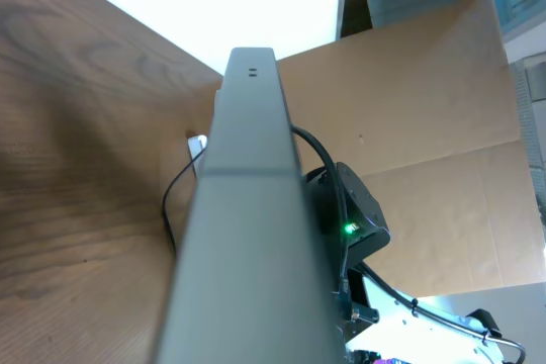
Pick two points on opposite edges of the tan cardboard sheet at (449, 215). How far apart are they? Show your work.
True span ~ 40.2 cm
Endpoints: (441, 159), (461, 291)
Span in pixels = sqrt((461 - 441)**2 + (291 - 159)**2) = 134 px
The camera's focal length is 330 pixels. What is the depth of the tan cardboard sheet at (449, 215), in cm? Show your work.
Depth = focal length * true span / span in pixels = 330 * 40.2 / 134 = 99.0 cm
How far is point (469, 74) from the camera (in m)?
0.90
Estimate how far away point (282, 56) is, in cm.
99.6
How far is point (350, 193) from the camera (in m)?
0.22
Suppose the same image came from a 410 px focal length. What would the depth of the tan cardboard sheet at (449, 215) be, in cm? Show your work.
Depth = focal length * true span / span in pixels = 410 * 40.2 / 134 = 123.0 cm
